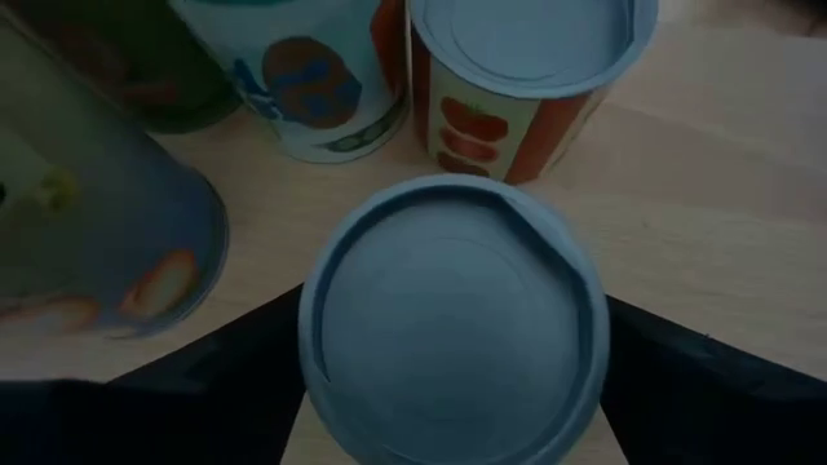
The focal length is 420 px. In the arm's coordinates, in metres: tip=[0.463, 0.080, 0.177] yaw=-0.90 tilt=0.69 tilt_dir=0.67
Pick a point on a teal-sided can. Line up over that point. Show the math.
Teal-sided can: at (113, 220)
Going straight down, the gripper lands at: (454, 309)
Offset right in the picture ≈ -0.080 m
Offset up in the picture ≈ 0.018 m
Picture right, in the arm's axes = (cos(yaw), sin(yaw)) = (cos(-0.90), sin(-0.90)) = (0.622, -0.783)
Picture up, in the arm's axes = (-sin(yaw), cos(yaw)) = (0.783, 0.622)
Move = offset right × picture right + offset up × picture up = -0.080 × (0.622, -0.783) + 0.018 × (0.783, 0.622) = (-0.036, 0.074) m
New position = tip + move = (0.463, 0.080) + (-0.036, 0.074) = (0.427, 0.154) m
Length of the move = √((-0.036)² + 0.074²) = 0.082 m
Lined up before the move (within 0.02 m)? 0.082 ≥ 0.02, so no
